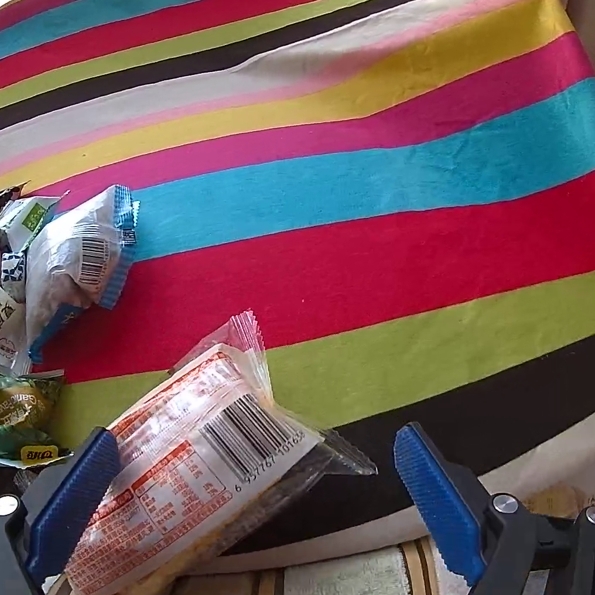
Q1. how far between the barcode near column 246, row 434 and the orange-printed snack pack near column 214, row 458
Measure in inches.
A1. 0.5

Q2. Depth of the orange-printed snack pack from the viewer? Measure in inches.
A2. 4.3

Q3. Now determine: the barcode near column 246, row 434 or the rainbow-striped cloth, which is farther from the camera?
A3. rainbow-striped cloth

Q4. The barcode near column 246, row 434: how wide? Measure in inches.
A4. 0.8

